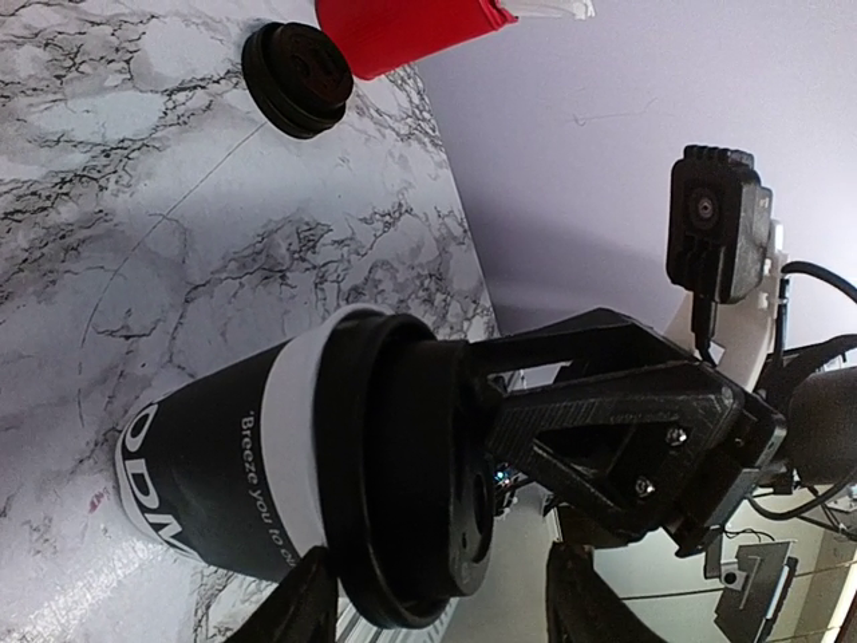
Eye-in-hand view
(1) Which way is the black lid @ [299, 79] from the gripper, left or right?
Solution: left
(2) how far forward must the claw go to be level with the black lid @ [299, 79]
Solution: roughly 225 mm
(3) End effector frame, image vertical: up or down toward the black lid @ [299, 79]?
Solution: up
